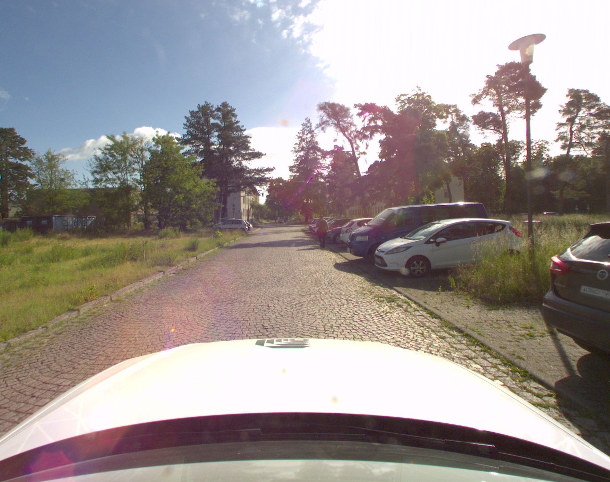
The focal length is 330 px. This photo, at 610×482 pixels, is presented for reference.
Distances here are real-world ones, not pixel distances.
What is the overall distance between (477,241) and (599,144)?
64400 millimetres

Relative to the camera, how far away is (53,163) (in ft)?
184

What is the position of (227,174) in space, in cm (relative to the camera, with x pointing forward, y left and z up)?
(5501, 1364, 1142)

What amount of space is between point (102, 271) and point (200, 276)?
2.58 meters

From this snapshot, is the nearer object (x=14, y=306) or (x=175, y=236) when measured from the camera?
(x=14, y=306)

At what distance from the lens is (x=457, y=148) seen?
69.9 metres

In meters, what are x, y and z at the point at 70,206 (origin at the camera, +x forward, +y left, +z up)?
(55.18, 42.44, 6.08)

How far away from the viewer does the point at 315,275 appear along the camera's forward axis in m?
8.94

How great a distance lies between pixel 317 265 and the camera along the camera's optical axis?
35.5 ft

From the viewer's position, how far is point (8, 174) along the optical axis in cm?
5126

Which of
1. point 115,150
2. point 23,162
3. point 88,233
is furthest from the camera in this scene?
point 23,162

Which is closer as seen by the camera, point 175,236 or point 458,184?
point 175,236

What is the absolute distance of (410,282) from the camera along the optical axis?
8.27 meters

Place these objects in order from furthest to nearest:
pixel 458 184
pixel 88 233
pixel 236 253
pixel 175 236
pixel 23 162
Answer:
1. pixel 458 184
2. pixel 23 162
3. pixel 88 233
4. pixel 175 236
5. pixel 236 253

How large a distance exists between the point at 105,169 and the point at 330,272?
27.9 meters

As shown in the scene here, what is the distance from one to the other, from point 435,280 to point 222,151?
146ft

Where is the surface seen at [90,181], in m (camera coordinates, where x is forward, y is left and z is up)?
(29.72, 20.96, 5.63)

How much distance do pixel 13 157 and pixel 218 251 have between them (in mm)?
61695

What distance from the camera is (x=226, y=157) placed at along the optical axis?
158 feet

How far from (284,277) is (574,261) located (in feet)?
19.9

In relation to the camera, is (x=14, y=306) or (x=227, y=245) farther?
(x=227, y=245)

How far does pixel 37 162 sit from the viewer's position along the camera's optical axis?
51.6 m

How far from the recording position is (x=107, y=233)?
91.5ft
